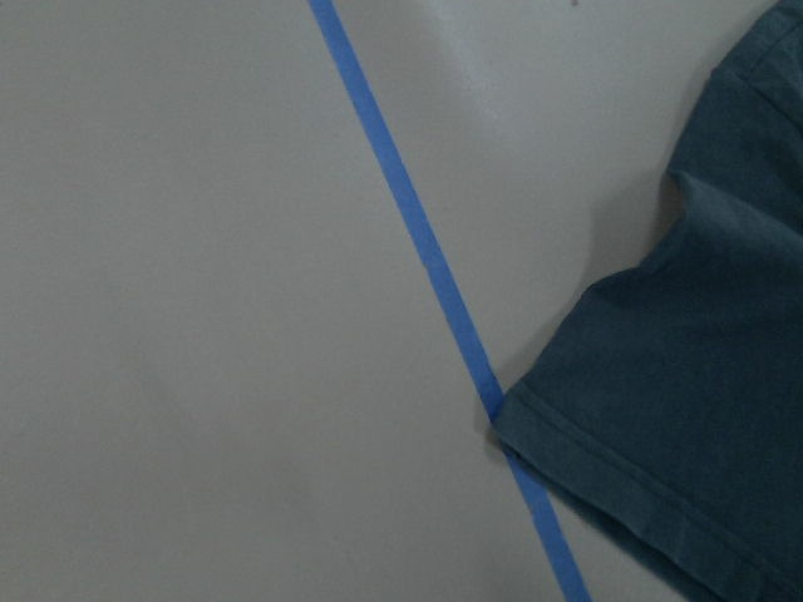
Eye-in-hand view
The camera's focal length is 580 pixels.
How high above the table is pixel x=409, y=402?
0.000 m

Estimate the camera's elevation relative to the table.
0.241 m

